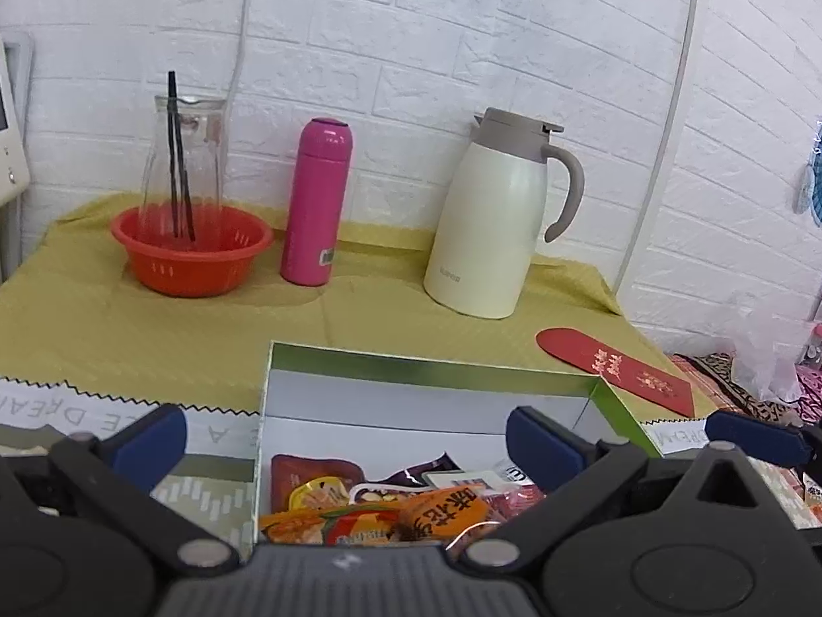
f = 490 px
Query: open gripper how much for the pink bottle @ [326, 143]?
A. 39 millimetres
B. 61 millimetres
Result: B
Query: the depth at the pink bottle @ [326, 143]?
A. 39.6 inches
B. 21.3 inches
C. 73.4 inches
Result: B
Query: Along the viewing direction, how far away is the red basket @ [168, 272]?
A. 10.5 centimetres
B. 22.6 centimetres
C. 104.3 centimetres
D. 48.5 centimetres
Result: D
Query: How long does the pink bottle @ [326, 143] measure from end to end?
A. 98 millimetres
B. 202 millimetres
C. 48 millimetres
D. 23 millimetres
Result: B
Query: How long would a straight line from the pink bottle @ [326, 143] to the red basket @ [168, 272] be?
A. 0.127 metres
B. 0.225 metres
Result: B
